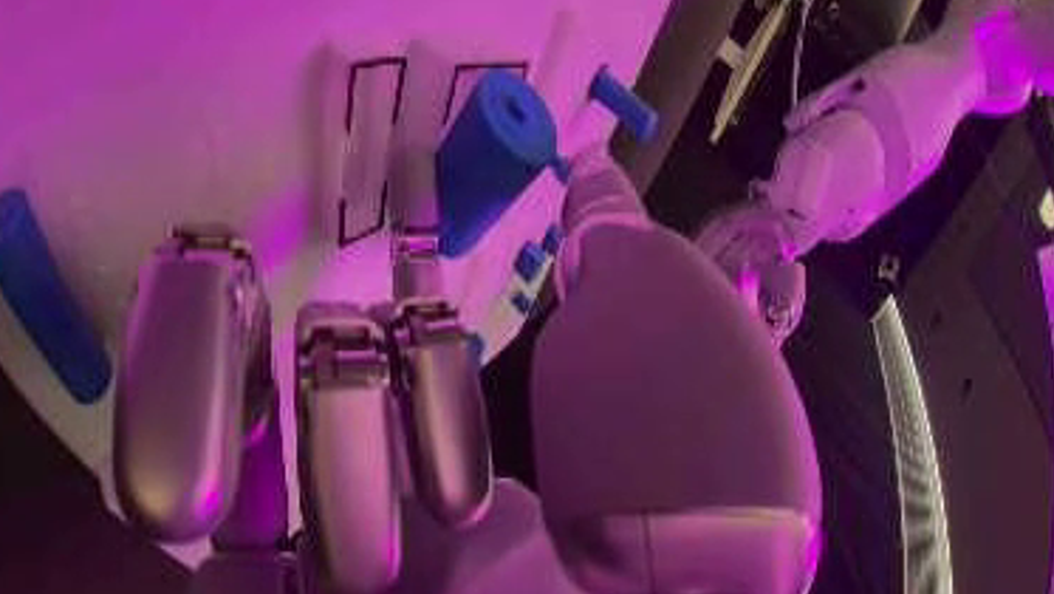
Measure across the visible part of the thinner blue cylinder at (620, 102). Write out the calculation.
Physical size ≈ 4.4 cm
Opposite edges: (595, 78), (655, 134)
Size in pixels = √((655 - 595)² + (134 - 78)²) = 82 px
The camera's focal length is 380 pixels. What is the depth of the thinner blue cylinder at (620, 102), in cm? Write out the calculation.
Distance = focal length × physical size / size in pixels = 380 × 4.4 / 82 = 20.4 cm
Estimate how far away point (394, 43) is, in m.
0.11
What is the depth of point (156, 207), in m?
0.08
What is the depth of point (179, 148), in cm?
7.5
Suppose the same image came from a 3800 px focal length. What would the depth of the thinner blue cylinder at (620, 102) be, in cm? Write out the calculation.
Distance = focal length × physical size / size in pixels = 3800 × 4.4 / 82 = 203.9 cm
